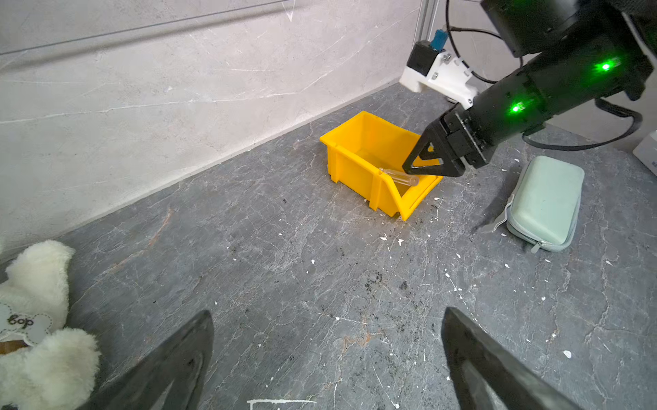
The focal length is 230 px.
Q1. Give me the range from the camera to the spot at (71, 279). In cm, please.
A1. 32.8

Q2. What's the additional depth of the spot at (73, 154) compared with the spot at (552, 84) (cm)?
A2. 14.7

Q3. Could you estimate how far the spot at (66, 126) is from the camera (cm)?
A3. 32.9

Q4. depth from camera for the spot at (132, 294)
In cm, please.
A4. 31.2

